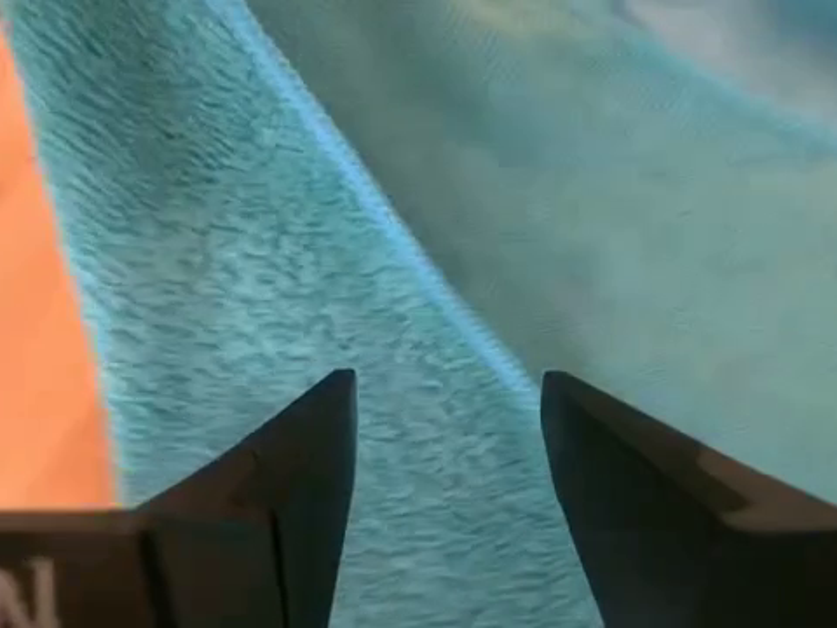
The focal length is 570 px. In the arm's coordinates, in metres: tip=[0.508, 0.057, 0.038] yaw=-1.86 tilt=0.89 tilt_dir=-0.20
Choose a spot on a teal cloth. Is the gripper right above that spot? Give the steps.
Teal cloth: at (675, 227)
Where the gripper would land: (440, 449)
Error right in the image ≈ 0.071 m
Error up in the image ≈ 0.064 m
Image right, in the arm's axes = (cos(yaw), sin(yaw)) = (cos(-1.86), sin(-1.86)) = (-0.285, -0.958)
Image up, in the arm's axes = (-sin(yaw), cos(yaw)) = (0.958, -0.285)
Move = error right × image right + error up × image up = 0.071 × (-0.285, -0.958) + 0.064 × (0.958, -0.285) = (0.041, -0.086) m
Target = tip + move = (0.508, 0.057) + (0.041, -0.086) = (0.549, -0.029) m
Length of the move = √(0.041² + (-0.086)²) = 0.095 m
Lined up (within 0.02 m)? 0.095 ≥ 0.02, so no
